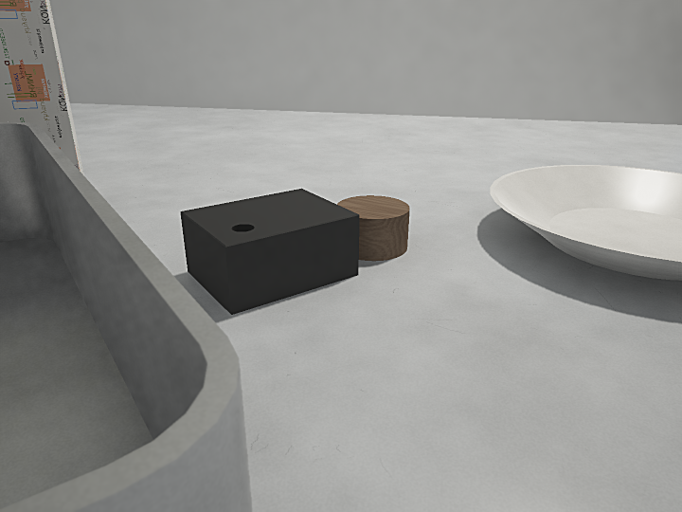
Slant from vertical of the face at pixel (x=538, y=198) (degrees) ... 58 deg
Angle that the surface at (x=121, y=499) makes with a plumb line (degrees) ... 0 deg
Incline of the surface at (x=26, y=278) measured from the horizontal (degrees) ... 0 deg
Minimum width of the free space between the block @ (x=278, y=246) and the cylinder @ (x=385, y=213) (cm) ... 1 centimetre
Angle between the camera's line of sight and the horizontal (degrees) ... 24 deg
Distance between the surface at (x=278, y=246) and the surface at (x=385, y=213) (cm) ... 7 centimetres
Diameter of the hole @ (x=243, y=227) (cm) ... 1 centimetre
